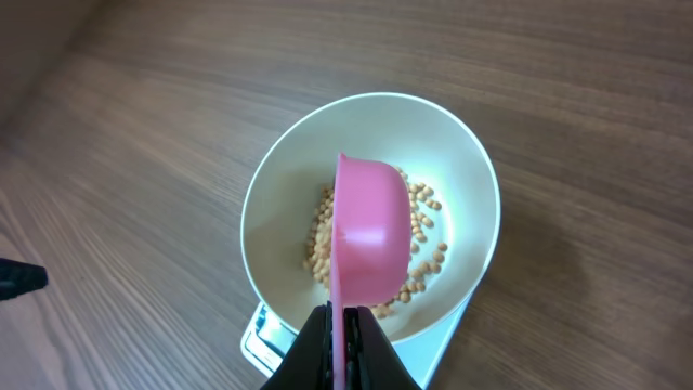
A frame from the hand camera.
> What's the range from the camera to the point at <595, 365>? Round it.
Roughly 23 centimeters.
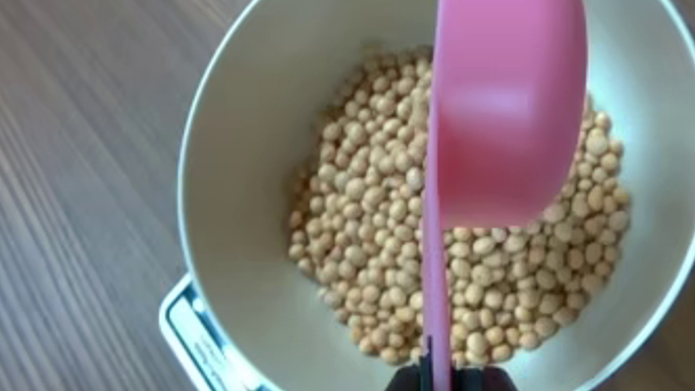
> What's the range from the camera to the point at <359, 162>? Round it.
Roughly 26 centimeters.
